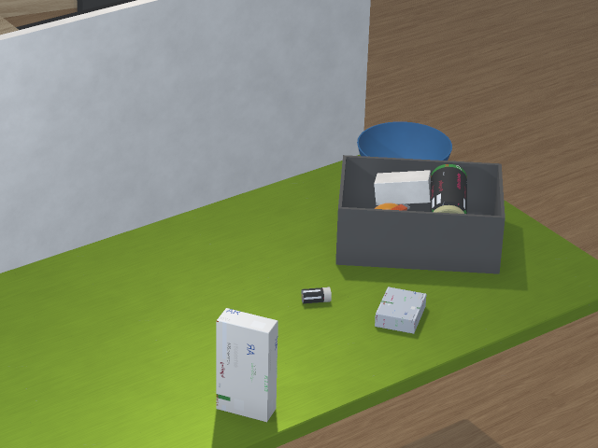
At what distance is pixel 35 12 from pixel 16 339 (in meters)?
3.022

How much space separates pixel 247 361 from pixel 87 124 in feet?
2.547

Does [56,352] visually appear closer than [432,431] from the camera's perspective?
Yes

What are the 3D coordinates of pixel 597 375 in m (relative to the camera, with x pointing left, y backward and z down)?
(-0.711, -4.154, 0.361)

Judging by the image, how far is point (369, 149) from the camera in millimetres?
3515

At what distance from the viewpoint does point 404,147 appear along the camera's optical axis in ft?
11.636

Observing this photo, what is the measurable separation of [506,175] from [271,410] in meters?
2.298

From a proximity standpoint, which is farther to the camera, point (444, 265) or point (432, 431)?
point (432, 431)

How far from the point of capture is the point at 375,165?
3.314 m

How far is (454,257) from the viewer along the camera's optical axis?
318.0 cm

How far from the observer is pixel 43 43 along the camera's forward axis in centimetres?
318.7

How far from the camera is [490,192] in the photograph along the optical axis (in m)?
3.328

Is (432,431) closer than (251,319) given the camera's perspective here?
No

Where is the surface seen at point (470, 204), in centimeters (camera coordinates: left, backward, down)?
(-32.9, -334.5, -3.7)

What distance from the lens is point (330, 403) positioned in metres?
2.844

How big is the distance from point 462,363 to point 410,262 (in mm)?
282

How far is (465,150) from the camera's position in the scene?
200.46 inches
